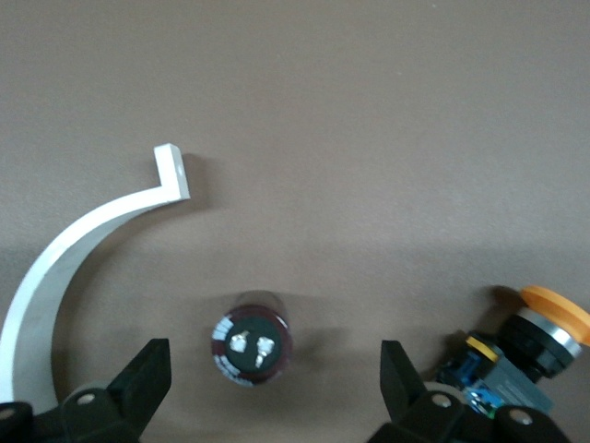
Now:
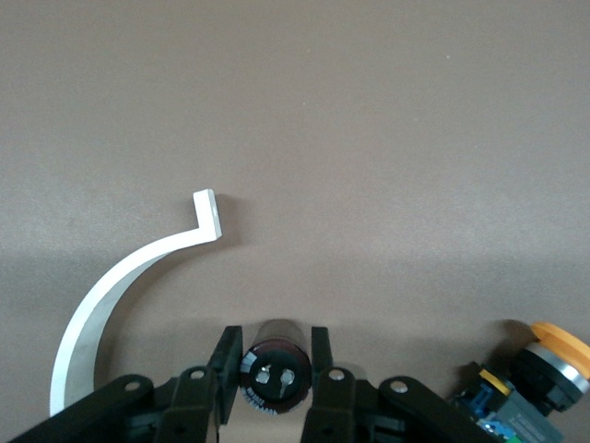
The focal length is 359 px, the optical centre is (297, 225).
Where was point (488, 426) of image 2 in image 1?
[474, 395]
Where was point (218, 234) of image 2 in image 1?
[185, 196]
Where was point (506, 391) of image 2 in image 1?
[494, 358]
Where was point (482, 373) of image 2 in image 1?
[469, 340]
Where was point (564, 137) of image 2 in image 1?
[556, 92]
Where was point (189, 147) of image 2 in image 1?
[153, 102]
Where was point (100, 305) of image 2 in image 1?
[53, 272]
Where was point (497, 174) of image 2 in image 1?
[486, 132]
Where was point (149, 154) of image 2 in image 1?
[109, 110]
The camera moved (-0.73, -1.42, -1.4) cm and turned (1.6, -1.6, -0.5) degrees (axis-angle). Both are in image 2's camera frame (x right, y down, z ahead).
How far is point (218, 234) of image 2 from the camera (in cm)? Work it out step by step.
In image 1: (185, 196)
Lens distortion: small
With the camera's turn undone = (185, 196) rotated by (-1.6, 1.6, 0.5) degrees = (196, 205)
Shift in y = 205 - 234 = -29 px
Pixels from centre = 205 - 225 = -20 px
Depth = (focal length * move down - pixels from centre * move ahead) / shift = (359 * (-1.42) - (-20) * (-1.4)) / (-29) = (-509.78 - 28) / (-29) = -537.78 / (-29) = 18.5 cm
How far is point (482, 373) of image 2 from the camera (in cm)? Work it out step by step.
In image 1: (469, 340)
Lens distortion: small
With the camera's turn undone = (469, 340) rotated by (-1.6, 1.6, 0.5) degrees = (482, 354)
Shift in y = 354 - 373 = -19 px
Pixels from centre = 354 - 225 = 129 px
Depth = (focal length * move down - pixels from centre * move ahead) / shift = (359 * (-1.42) - 129 * (-1.4)) / (-19) = (-509.78 - (-180.6)) / (-19) = -329.18 / (-19) = 17.3 cm
